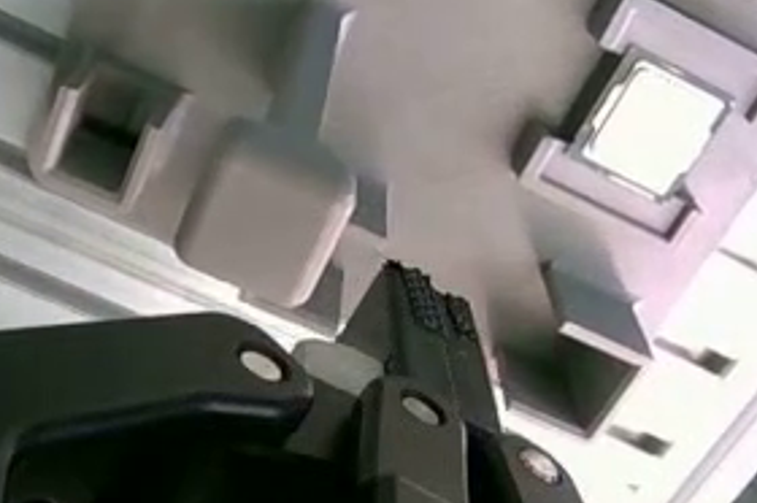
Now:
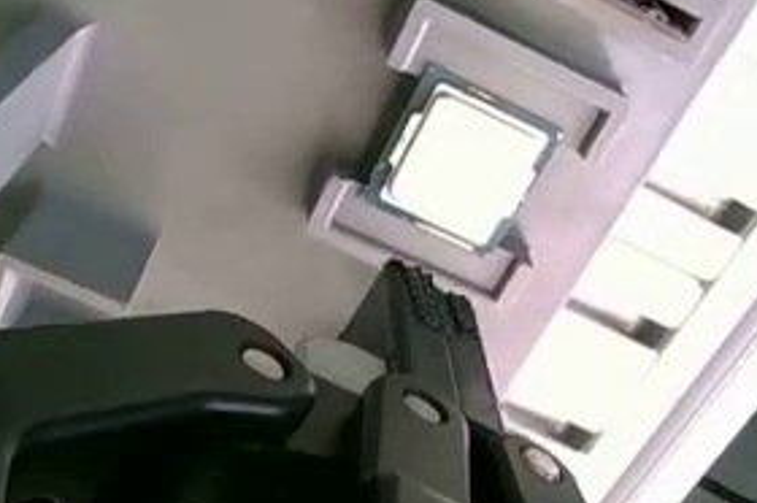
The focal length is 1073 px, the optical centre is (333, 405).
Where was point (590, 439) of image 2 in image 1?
[727, 365]
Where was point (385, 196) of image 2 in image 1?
[586, 152]
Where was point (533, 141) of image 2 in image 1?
[712, 108]
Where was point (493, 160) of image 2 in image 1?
[678, 123]
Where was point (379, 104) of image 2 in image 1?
[584, 77]
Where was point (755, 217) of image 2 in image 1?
out of view
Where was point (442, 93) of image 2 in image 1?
[641, 68]
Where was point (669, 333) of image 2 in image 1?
out of view
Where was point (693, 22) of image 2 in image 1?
out of view
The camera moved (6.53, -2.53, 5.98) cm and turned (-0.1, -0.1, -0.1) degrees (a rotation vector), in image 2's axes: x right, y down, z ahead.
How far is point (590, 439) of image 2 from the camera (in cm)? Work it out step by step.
Match in image 1: (727, 365)
Lens distortion: small
Without the rotation = (727, 365) rotated by (0.1, 0.1, 0.1) degrees = (729, 364)
Shift in x = 729 - 590 = 139 px
Pixels from centre = 729 - 333 = 396 px
Depth = (focal length * move right - pixels from centre * move ahead) / shift = (1073 * 6.53 - 396 * 5.98) / 139 = (7006.69 - 2368.08) / 139 = 4638.61 / 139 = 33.4 cm
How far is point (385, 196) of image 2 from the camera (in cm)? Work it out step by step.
Match in image 1: (586, 152)
Lens distortion: small
Without the rotation = (586, 152) rotated by (0.1, 0.1, 0.1) degrees = (589, 150)
Shift in x = 589 - 385 = 204 px
Pixels from centre = 589 - 333 = 256 px
Depth = (focal length * move right - pixels from centre * move ahead) / shift = (1073 * 6.53 - 256 * 5.98) / 204 = (7006.69 - 1530.88) / 204 = 5475.81 / 204 = 26.8 cm
